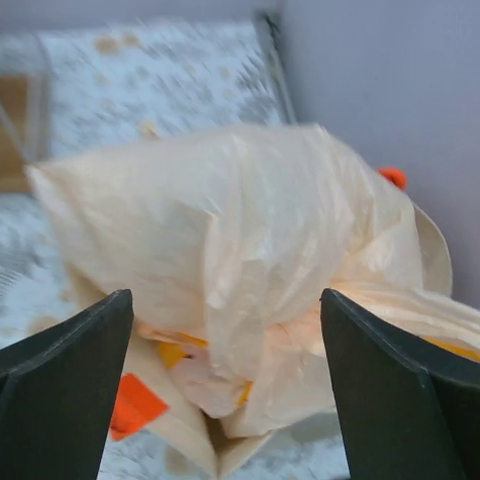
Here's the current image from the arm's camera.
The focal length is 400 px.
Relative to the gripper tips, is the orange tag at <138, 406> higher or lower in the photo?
lower
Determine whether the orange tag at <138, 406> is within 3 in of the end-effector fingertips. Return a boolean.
false
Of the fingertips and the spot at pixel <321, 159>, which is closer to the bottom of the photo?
the fingertips
